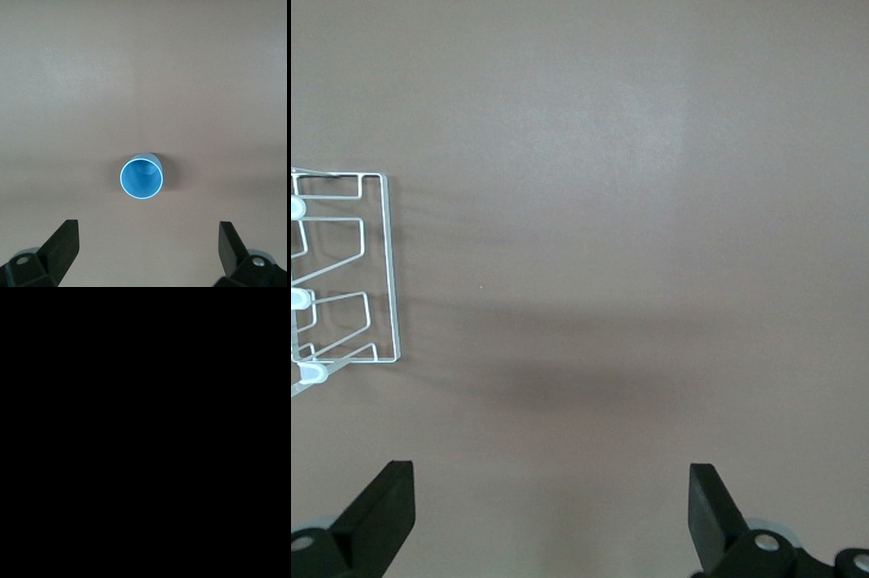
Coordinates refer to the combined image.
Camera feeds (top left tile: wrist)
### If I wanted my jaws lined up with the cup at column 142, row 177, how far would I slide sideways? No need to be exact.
4 centimeters left or so.

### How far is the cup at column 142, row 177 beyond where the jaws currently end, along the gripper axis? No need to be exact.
The cup at column 142, row 177: 36 centimeters.

